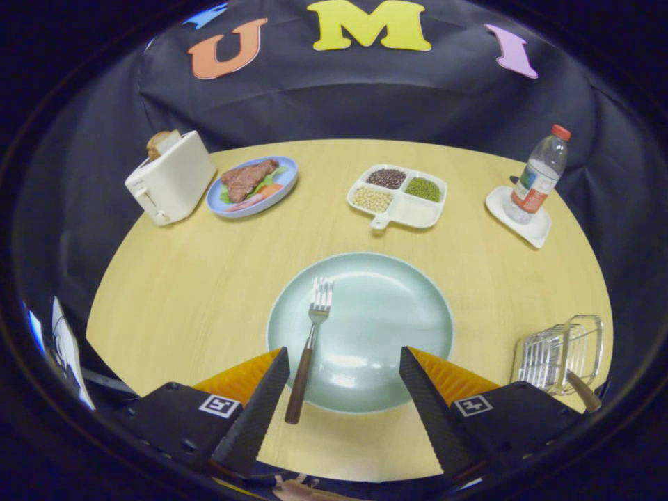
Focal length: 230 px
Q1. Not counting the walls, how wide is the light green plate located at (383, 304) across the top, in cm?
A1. 19

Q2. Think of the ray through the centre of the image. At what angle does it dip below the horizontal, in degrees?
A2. 54

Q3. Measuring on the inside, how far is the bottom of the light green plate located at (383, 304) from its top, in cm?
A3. 2

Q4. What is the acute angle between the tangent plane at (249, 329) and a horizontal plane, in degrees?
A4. 0

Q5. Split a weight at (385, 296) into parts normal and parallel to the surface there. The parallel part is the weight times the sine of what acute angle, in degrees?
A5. 5

